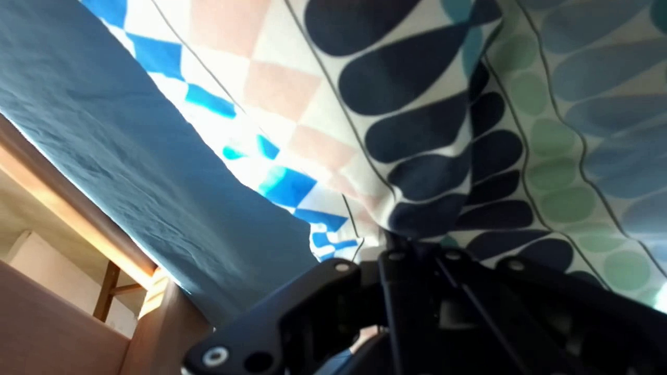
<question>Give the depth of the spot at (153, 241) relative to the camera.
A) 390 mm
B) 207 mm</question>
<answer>A) 390 mm</answer>
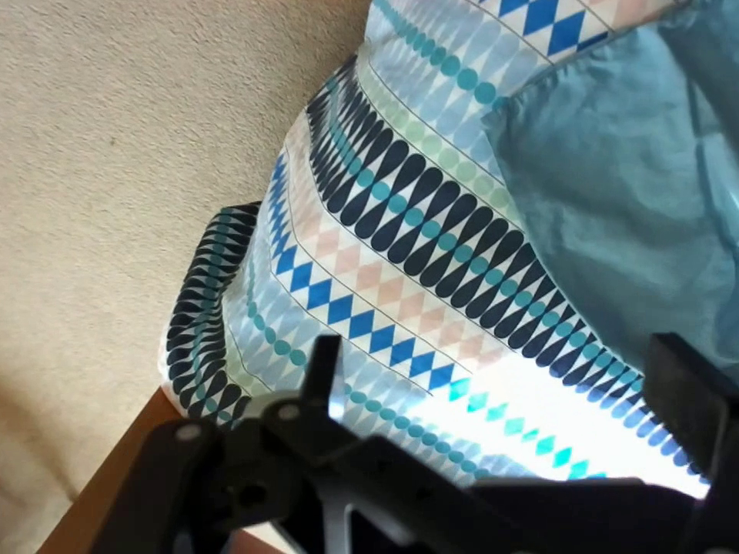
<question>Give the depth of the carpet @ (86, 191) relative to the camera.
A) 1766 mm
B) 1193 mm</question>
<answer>B) 1193 mm</answer>
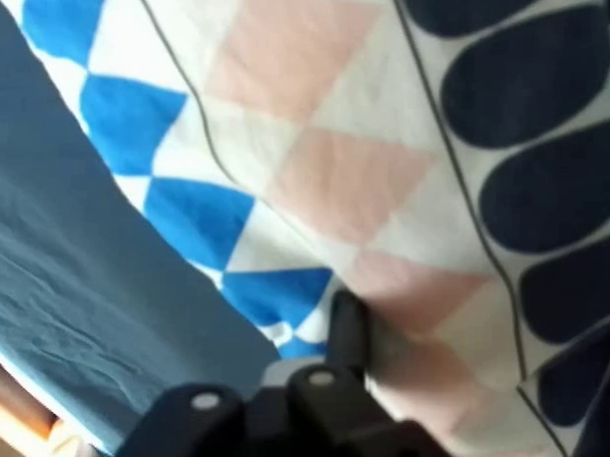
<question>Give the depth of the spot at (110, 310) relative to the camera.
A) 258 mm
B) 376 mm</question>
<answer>B) 376 mm</answer>
